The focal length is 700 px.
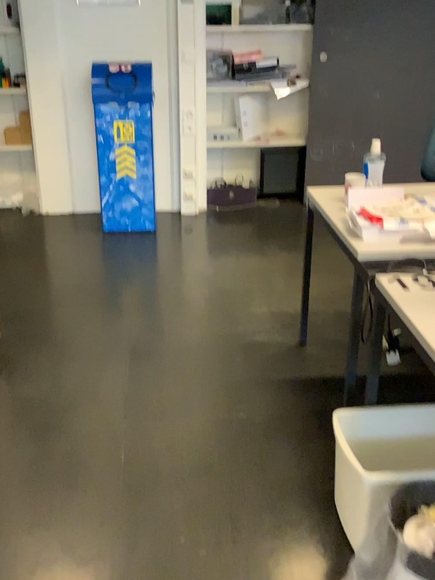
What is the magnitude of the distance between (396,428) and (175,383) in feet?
3.43

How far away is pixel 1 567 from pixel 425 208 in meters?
1.87

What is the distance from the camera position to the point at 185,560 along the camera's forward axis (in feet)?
6.64

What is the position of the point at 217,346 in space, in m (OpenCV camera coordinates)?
(0.00, 0.26, 3.24)

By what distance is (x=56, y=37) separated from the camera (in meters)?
4.66

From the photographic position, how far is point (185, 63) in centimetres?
480

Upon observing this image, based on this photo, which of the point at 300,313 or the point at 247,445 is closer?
the point at 247,445

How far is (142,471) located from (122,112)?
2692 millimetres

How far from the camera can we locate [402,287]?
2000 mm

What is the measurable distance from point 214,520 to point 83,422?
0.74 metres

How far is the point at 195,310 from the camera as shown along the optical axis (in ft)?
11.9

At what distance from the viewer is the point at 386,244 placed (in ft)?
7.54

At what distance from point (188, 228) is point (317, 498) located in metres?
2.85

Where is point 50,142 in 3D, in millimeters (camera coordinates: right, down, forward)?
(-1188, -1048, 4946)

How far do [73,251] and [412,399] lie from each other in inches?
94.4

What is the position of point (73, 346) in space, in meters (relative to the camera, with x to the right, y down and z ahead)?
(-0.67, 0.26, 3.23)

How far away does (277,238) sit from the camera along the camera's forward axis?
15.2 feet

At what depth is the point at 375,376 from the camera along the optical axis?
281cm

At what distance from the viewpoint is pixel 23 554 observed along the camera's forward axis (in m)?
2.04
